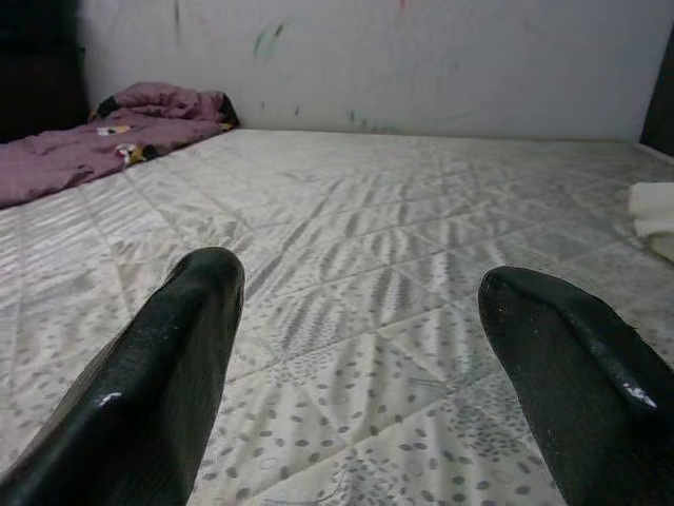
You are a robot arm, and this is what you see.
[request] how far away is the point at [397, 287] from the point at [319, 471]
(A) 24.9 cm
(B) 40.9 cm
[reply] (A)
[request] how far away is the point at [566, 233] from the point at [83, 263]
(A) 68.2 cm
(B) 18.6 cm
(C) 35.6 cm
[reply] (A)
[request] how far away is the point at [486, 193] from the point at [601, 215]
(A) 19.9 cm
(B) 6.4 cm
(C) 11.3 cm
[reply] (A)
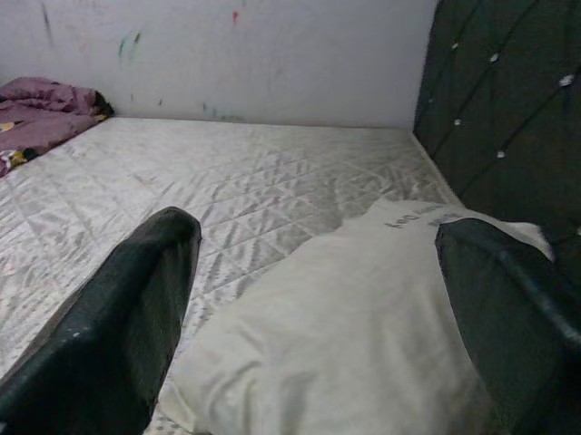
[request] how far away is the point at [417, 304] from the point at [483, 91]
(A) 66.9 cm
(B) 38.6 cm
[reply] (A)
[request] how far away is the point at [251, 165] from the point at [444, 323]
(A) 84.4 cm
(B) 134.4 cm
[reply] (A)
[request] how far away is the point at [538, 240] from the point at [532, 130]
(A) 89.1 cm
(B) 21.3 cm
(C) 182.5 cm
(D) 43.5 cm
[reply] (B)
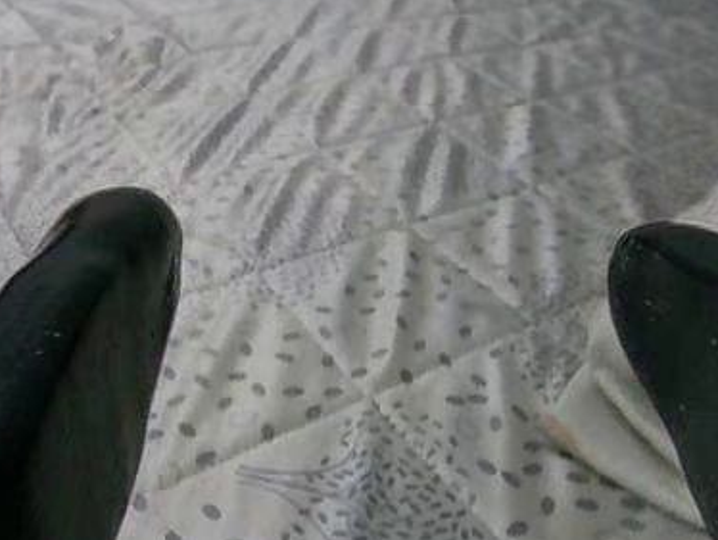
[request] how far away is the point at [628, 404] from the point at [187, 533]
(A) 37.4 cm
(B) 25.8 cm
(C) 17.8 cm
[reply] (C)
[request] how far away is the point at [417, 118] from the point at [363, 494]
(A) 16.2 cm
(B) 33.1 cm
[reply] (B)
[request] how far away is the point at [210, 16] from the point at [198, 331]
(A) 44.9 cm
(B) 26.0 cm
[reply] (A)
